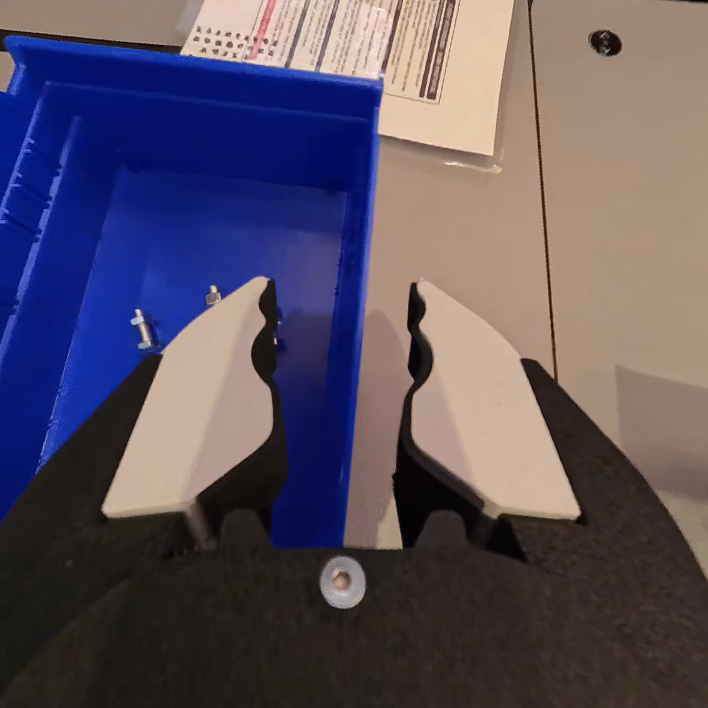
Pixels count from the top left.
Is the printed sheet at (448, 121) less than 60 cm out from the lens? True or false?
True.
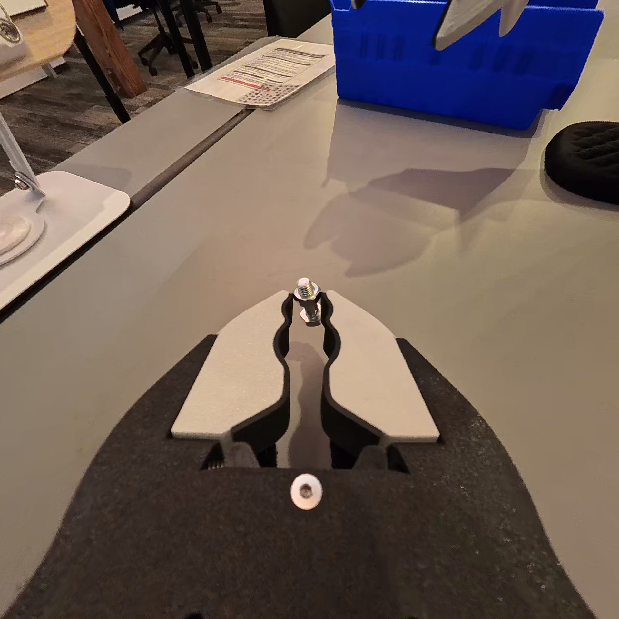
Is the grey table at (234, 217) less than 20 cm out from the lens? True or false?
False.
